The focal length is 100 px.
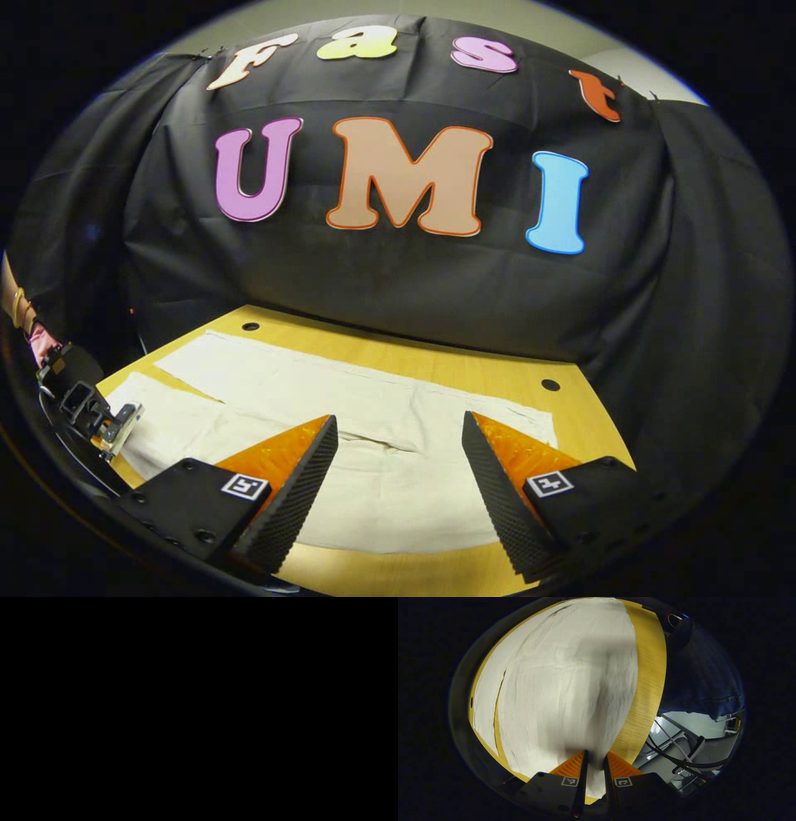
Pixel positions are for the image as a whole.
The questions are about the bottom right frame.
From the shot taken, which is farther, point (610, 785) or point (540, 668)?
point (540, 668)

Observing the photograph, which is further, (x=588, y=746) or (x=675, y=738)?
(x=675, y=738)

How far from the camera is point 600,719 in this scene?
13.8 cm

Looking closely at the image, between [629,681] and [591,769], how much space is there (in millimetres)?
165

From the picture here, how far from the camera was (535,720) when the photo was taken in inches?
5.47

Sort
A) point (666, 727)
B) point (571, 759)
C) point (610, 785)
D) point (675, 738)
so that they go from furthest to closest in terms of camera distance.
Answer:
point (666, 727), point (675, 738), point (571, 759), point (610, 785)

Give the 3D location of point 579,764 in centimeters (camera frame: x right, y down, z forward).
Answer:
(-2.1, 7.3, 10.1)

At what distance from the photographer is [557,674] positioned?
0.14 m

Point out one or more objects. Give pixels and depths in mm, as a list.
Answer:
- cloth [572,684]: 138 mm

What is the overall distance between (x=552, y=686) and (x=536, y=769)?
0.19 metres

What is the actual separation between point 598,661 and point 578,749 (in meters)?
0.16

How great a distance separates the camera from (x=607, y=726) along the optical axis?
137mm

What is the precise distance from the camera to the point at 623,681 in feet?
0.45

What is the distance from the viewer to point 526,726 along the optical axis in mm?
139

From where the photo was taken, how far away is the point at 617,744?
14.3 centimetres

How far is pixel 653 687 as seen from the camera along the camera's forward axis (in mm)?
140

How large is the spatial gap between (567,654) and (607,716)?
13.0 centimetres

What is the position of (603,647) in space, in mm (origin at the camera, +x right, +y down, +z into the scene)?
(12, -124, 139)
